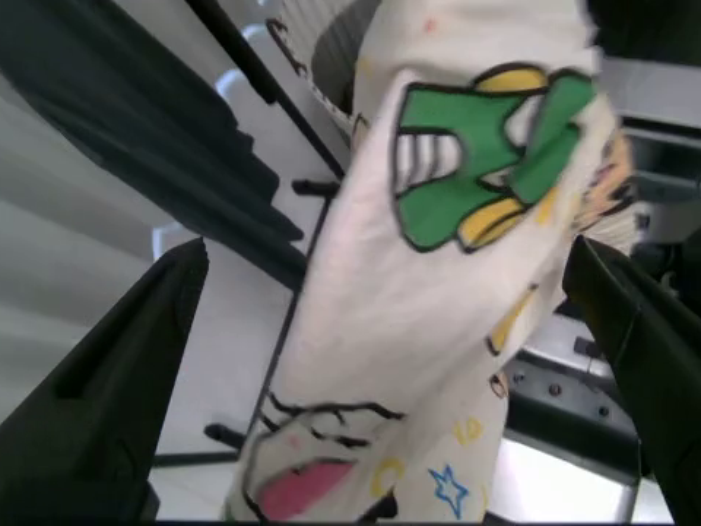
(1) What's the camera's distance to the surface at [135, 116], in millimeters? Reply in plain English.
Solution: I'd estimate 582 mm.
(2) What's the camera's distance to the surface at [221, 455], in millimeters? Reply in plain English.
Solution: I'd estimate 965 mm.
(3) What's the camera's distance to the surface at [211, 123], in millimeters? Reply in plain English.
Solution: I'd estimate 858 mm.
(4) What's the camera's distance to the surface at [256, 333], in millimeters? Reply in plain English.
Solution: I'd estimate 1294 mm.
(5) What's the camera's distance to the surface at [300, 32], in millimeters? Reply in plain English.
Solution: I'd estimate 1143 mm.
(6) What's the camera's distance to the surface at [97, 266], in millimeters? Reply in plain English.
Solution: I'd estimate 1328 mm.
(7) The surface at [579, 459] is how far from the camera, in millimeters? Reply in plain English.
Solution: 325 mm or so.
